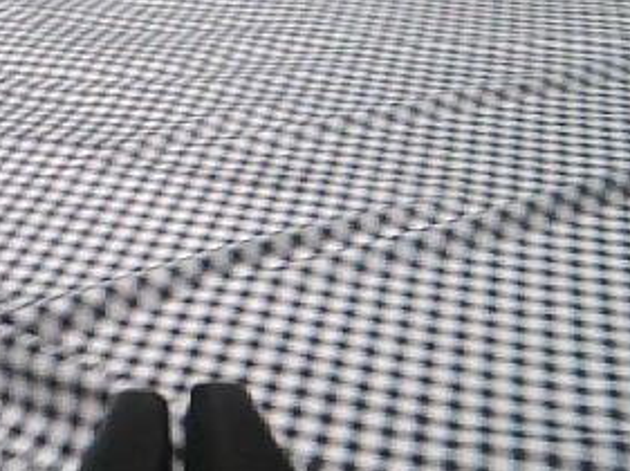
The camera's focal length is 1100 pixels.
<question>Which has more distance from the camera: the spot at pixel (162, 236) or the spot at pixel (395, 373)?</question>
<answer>The spot at pixel (162, 236).</answer>
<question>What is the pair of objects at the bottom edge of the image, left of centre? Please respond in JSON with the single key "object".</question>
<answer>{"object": "gripper fingers"}</answer>
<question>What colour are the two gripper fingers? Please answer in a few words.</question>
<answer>Black</answer>
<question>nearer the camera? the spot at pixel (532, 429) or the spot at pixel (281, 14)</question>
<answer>That would be the spot at pixel (532, 429).</answer>
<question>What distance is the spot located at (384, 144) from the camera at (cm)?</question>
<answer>109.0cm or so.</answer>
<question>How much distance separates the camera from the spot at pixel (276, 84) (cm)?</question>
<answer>About 120.7cm.</answer>
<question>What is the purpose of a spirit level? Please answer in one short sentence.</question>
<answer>A spirit level shows whether a surface is horizontal or vertical.</answer>
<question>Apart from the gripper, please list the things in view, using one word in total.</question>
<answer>Cloth</answer>
